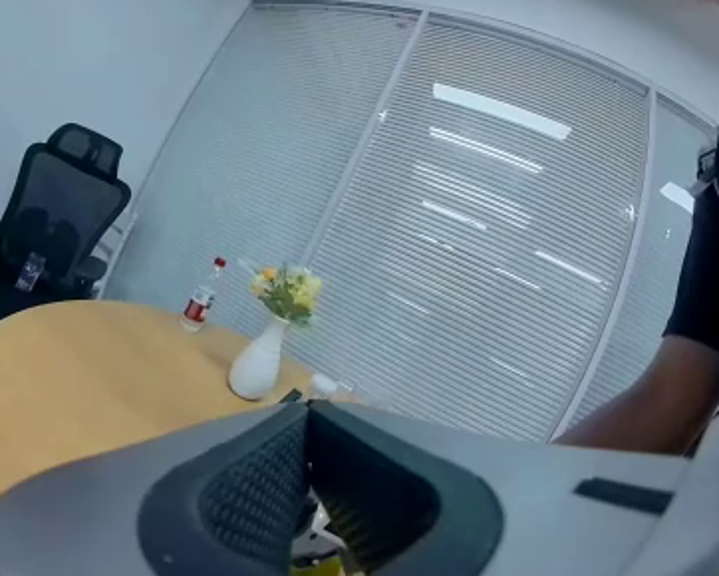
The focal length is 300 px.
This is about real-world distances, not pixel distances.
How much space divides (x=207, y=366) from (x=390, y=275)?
682mm

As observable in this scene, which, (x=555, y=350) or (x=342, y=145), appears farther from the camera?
(x=342, y=145)

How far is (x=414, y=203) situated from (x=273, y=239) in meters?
0.578

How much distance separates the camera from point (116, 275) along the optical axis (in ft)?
4.364

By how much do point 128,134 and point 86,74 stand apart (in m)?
0.388

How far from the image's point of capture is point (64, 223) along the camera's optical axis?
2.794ft

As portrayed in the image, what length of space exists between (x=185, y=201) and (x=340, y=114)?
863 millimetres

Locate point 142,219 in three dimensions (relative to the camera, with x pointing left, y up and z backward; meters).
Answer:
(1.164, 0.350, -1.317)

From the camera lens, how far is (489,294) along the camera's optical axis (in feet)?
3.382

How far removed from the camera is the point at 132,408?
39.1 cm

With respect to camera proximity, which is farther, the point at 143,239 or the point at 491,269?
the point at 143,239

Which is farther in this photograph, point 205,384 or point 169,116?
point 169,116

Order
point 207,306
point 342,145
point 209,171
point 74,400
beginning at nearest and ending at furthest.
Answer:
1. point 74,400
2. point 207,306
3. point 342,145
4. point 209,171

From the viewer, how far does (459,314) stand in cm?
104.5

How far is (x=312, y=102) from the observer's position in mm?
1182

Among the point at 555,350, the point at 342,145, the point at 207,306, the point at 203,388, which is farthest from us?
the point at 342,145

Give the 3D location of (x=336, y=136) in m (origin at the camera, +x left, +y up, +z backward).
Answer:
(0.080, 0.634, -1.154)

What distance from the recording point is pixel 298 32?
121.7cm

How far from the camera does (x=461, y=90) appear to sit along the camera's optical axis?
107.0cm

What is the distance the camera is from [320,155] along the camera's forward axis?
116.3cm

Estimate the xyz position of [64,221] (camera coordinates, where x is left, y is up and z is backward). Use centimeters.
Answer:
(120.4, 24.3, -85.1)

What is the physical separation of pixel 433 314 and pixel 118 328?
3.111 feet

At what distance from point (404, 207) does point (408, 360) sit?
0.548 meters
